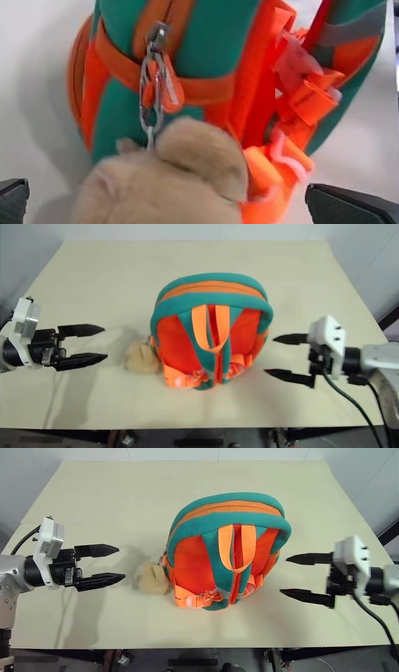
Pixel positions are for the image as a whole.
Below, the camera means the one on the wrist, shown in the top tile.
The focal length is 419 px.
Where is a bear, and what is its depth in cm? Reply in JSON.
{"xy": [157, 215], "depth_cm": 13.6}
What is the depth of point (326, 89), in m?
0.20
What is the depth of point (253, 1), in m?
0.14
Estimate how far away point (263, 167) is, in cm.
19.2
